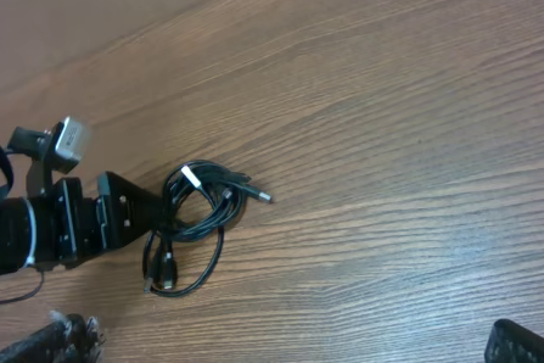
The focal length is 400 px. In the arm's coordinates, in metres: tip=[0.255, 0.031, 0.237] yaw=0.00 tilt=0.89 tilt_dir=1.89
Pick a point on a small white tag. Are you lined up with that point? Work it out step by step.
Small white tag: at (195, 182)
Where the gripper would land if it went straight down: (411, 354)
Offset right in the picture ≈ -0.211 m
Offset up in the picture ≈ 0.177 m
Picture right, in the arm's axes = (cos(yaw), sin(yaw)) = (cos(0.00), sin(0.00)) = (1.000, 0.000)
Picture up, in the arm's axes = (-sin(yaw), cos(yaw)) = (0.000, 1.000)
Move = offset right · picture right + offset up · picture up = -0.211 · (1.000, 0.000) + 0.177 · (0.000, 1.000) = (-0.211, 0.177) m
Target = tip + move = (0.255, 0.031) + (-0.211, 0.177) = (0.044, 0.208) m
Length of the move = √((-0.211)² + 0.177²) = 0.275 m
Lined up (within 0.02 m)? 0.275 ≥ 0.02, so no
